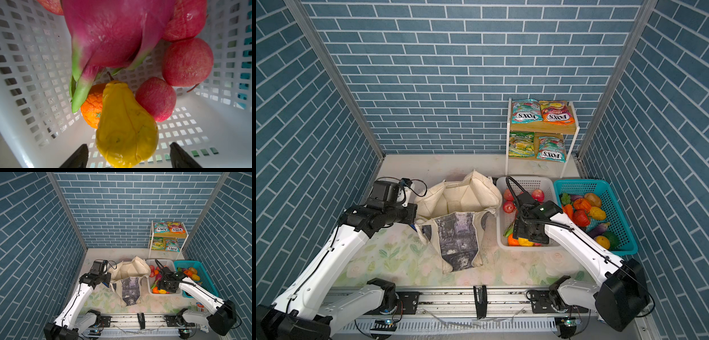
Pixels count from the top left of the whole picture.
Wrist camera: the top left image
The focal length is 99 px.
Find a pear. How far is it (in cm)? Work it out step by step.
Pixel: (126, 129)
Edge pixels: (96, 145), (144, 108)
Apparent size = √((144 − 96)² + (145 − 108)²) = 61 px
Real size ≈ 5.8 cm
Distance from the camera = focal length × real size ÷ apparent size = 99 × 5.8 ÷ 61 = 9.4 cm
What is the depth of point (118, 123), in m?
0.09
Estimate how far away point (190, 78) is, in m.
0.12
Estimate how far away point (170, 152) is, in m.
0.09
